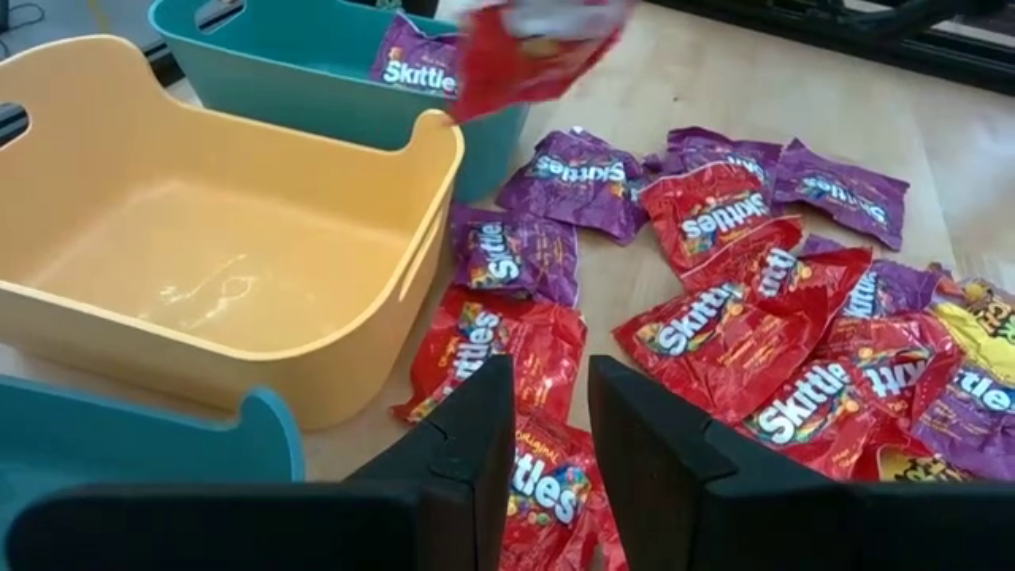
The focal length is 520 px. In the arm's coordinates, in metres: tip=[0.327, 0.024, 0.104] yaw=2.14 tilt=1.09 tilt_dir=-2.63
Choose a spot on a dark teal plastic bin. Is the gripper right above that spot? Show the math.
Dark teal plastic bin: at (276, 68)
Where the gripper would land: (506, 538)
Offset right in the image ≈ -0.122 m
Offset up in the image ≈ 0.185 m
Image right, in the arm's axes = (cos(yaw), sin(yaw)) = (cos(2.14), sin(2.14)) = (-0.539, 0.842)
Image up, in the arm's axes = (-sin(yaw), cos(yaw)) = (-0.842, -0.539)
Move = offset right × image right + offset up × image up = -0.122 × (-0.539, 0.842) + 0.185 × (-0.842, -0.539) = (-0.090, -0.202) m
New position = tip + move = (0.327, 0.024) + (-0.090, -0.202) = (0.237, -0.178) m
Distance to move = √((-0.090)² + (-0.202)²) = 0.221 m
Lined up (within 0.02 m)? 0.221 ≥ 0.02, so no
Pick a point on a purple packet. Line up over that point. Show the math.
Purple packet: at (854, 192)
Where the gripper would land: (506, 538)
Offset right in the image ≈ 0.232 m
Offset up in the image ≈ 0.222 m
Image right, in the arm's axes = (cos(yaw), sin(yaw)) = (cos(2.14), sin(2.14)) = (-0.539, 0.842)
Image up, in the arm's axes = (-sin(yaw), cos(yaw)) = (-0.842, -0.539)
Move = offset right × image right + offset up × image up = 0.232 × (-0.539, 0.842) + 0.222 × (-0.842, -0.539) = (-0.312, 0.076) m
New position = tip + move = (0.327, 0.024) + (-0.312, 0.076) = (0.015, 0.100) m
Distance to move = √((-0.312)² + 0.076²) = 0.321 m
Already lined up (within 0.02 m)? 0.321 ≥ 0.02, so no
